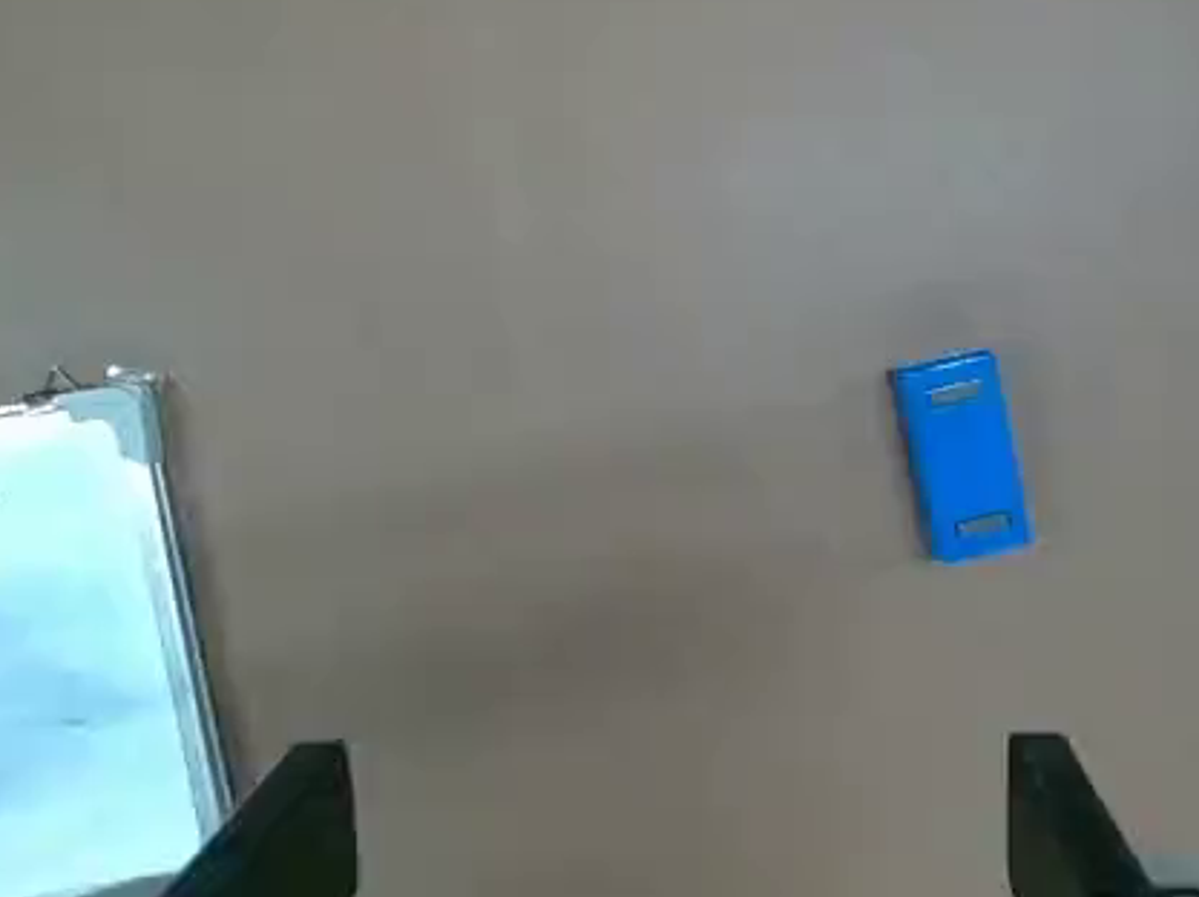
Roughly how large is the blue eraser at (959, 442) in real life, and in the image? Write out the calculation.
Real size ≈ 11.1 cm
Endpoints: (943, 355), (981, 555)
Size in the image = sqrt((981 - 943)^2 + (555 - 355)^2) = 204 px
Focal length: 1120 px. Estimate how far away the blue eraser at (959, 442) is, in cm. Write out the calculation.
Distance = focal length * real size / size in the image = 1120 * 11.1 / 204 = 60.9 cm
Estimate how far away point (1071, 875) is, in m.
0.108
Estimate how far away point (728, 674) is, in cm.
63.3
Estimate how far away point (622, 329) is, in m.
0.623
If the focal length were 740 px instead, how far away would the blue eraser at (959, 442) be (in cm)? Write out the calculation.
Distance = focal length * real size / size in the image = 740 * 11.1 / 204 = 40.3 cm
